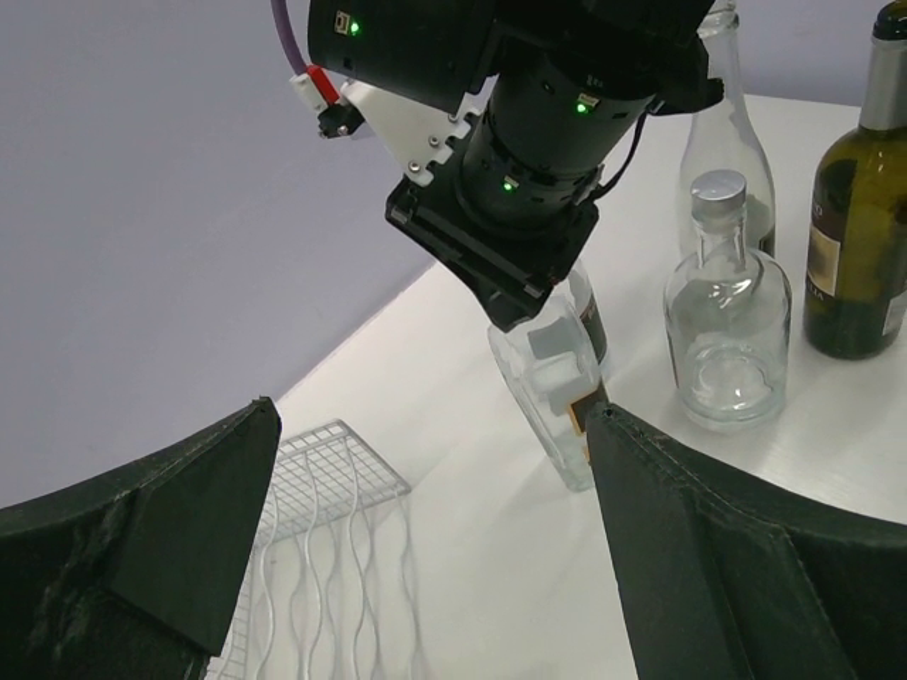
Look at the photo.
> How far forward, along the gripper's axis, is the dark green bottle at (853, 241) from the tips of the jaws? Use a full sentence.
The fingertips would draw level with the dark green bottle at (853, 241) after a forward move of 23.5 centimetres.
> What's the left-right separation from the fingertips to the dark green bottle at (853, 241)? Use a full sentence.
Measured sideways from the fingers, the position of the dark green bottle at (853, 241) is 29.6 centimetres to the right.
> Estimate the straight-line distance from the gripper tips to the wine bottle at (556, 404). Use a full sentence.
Right now, the wine bottle at (556, 404) is 27.4 centimetres from the gripper tips.
